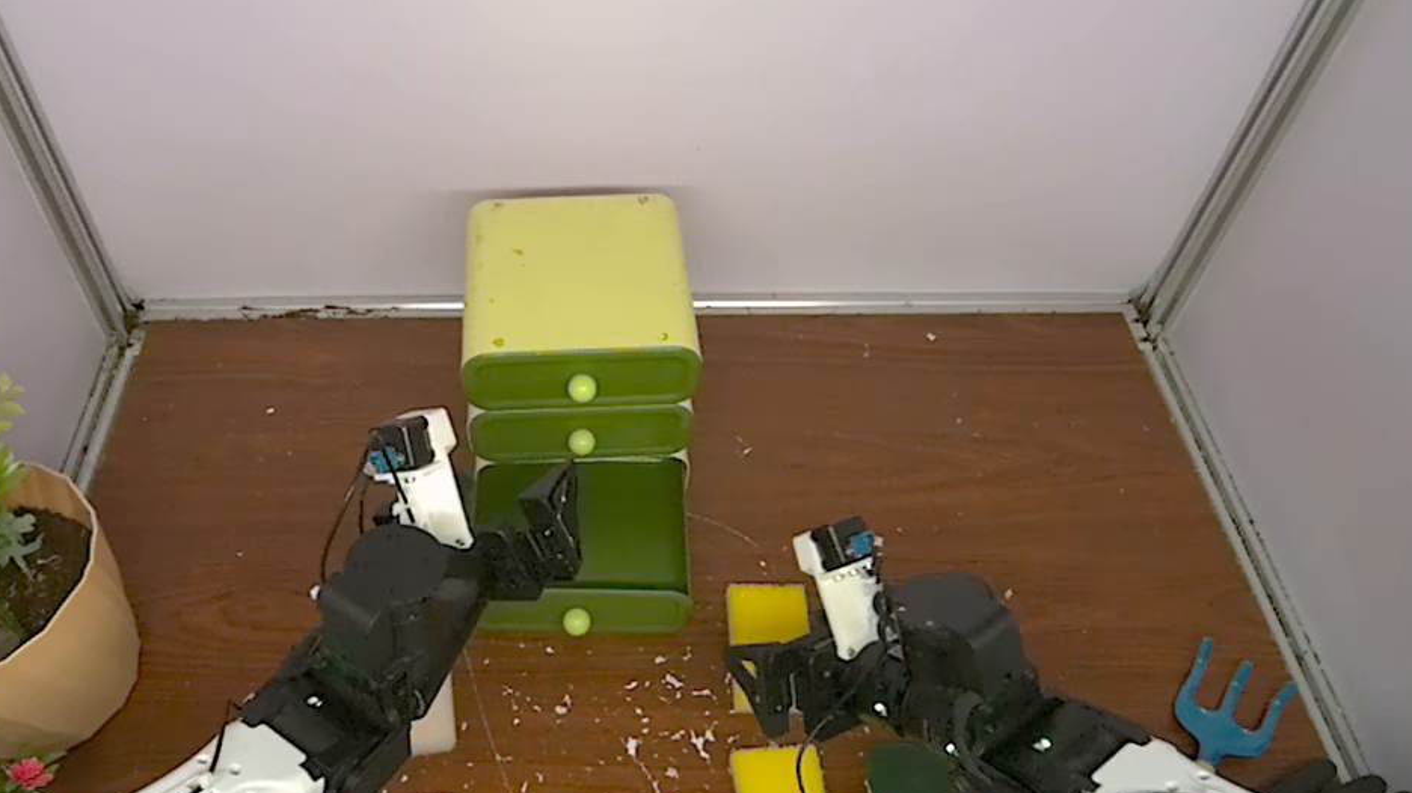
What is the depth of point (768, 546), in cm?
103.5
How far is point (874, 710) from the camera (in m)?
0.725
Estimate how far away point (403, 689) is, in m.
0.644
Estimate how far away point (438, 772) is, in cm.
90.3
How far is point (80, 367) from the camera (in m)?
1.236
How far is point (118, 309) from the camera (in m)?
1.247
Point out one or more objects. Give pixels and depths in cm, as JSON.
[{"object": "green middle drawer", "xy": [509, 431], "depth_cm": 97.0}, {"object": "tan paper flower pot", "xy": [36, 646], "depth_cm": 78.0}]
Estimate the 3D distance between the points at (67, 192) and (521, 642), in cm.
65.8
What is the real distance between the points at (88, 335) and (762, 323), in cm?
76.9
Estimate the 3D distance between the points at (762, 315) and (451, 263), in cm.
43.5
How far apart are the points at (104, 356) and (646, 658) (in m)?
0.737
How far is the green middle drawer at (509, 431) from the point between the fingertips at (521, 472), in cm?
16.9
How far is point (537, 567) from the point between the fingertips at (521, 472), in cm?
9.8
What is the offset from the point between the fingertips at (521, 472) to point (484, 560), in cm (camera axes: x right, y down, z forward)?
-1.9, 5.2, -8.7
